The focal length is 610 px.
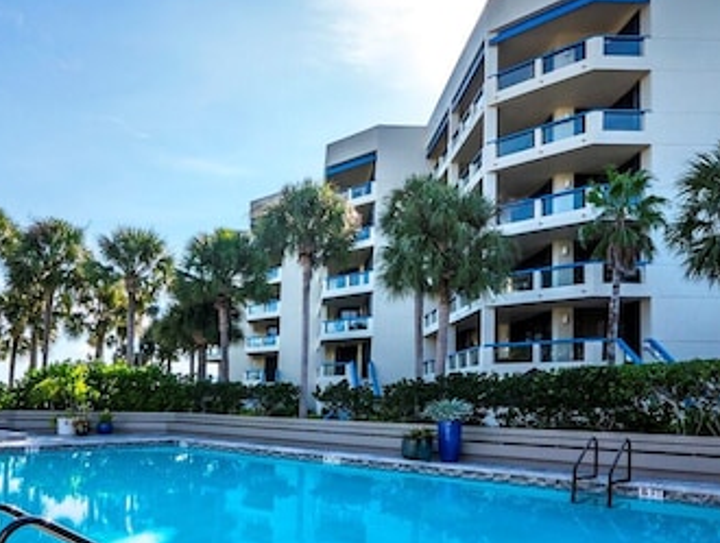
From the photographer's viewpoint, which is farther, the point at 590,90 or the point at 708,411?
the point at 590,90

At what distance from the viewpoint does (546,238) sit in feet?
67.6

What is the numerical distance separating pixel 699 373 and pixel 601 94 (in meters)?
12.5

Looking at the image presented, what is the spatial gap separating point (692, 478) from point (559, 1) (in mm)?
15088

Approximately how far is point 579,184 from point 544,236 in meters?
2.07

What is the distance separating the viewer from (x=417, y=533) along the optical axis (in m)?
7.43

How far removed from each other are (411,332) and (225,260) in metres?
9.25

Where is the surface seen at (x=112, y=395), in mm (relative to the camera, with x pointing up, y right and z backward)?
(-4044, -8029, -18813)

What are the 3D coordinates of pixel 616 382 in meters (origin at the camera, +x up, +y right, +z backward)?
(-2.20, 4.83, -12.07)

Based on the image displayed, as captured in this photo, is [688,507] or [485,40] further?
[485,40]

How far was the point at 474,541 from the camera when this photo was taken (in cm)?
706

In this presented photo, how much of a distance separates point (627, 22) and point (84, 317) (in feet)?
98.1

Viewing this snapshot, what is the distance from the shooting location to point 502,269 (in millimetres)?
16596

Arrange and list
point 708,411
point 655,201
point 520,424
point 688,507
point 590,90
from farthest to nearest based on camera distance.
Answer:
point 590,90 → point 655,201 → point 520,424 → point 708,411 → point 688,507

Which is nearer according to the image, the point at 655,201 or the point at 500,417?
the point at 500,417

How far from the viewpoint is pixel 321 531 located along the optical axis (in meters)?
7.48

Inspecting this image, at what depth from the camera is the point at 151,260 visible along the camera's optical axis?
75.5 ft

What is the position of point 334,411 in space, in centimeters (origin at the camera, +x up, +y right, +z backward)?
(-395, -73, -1676)

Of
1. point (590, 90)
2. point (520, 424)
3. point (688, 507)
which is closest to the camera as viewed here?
point (688, 507)

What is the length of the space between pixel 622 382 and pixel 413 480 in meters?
4.36

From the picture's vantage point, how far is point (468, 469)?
11.3 m

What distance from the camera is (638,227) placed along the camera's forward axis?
16191 mm

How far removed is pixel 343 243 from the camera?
64.3 ft
